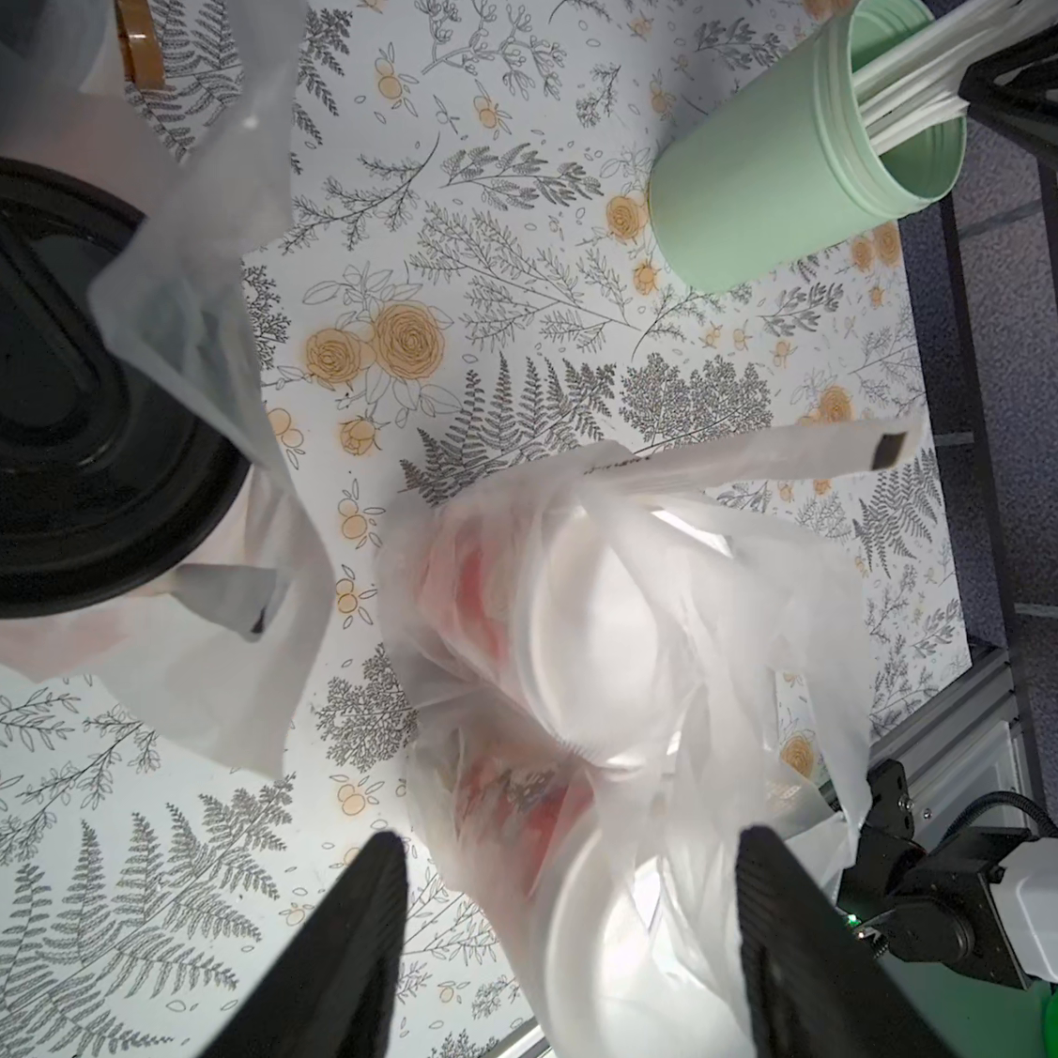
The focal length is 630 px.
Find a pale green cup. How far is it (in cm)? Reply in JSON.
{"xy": [775, 182], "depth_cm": 34.3}
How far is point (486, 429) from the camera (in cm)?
36.9
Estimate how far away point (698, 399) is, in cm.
45.3
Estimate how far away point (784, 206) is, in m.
0.351
